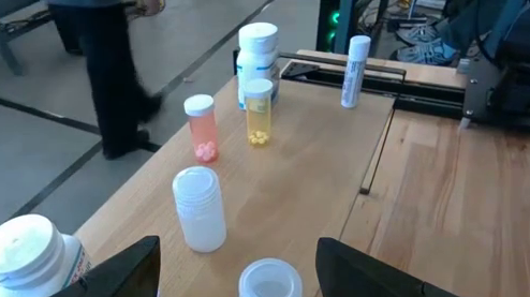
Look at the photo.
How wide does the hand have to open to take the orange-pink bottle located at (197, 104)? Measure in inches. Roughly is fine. 1 inch.
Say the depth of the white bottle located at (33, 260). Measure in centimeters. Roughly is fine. 17 centimeters.
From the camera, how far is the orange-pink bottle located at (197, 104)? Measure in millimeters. 307 millimeters.
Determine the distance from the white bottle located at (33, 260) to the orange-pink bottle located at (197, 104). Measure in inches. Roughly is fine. 7 inches.
